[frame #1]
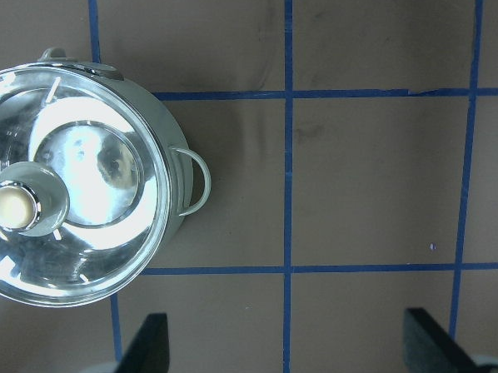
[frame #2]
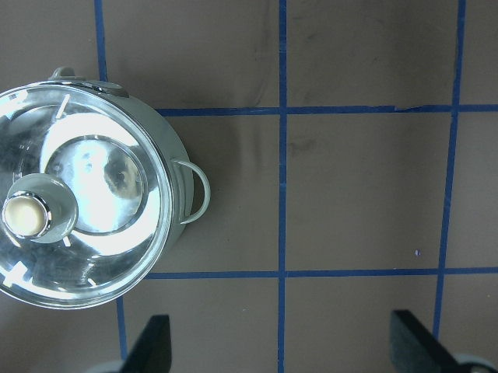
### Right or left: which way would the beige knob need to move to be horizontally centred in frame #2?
Right.

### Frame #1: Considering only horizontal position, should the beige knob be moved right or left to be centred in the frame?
Right.

